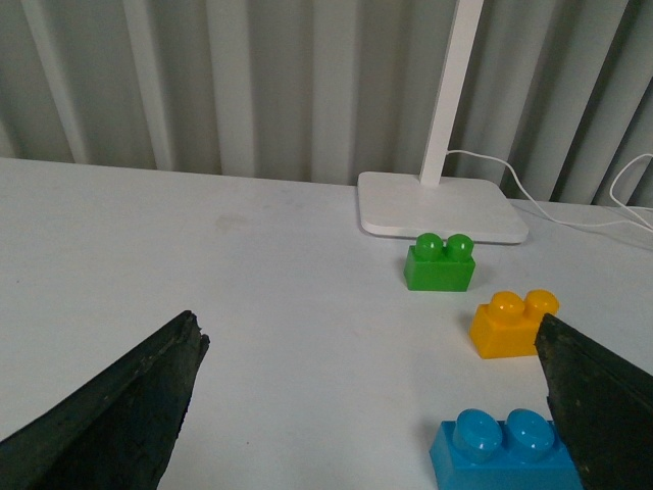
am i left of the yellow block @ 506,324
yep

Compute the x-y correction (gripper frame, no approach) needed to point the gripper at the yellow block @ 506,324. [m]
Move 0.140 m right and 0.155 m down.

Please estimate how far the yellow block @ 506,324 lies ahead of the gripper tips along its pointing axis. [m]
The yellow block @ 506,324: 0.183 m.

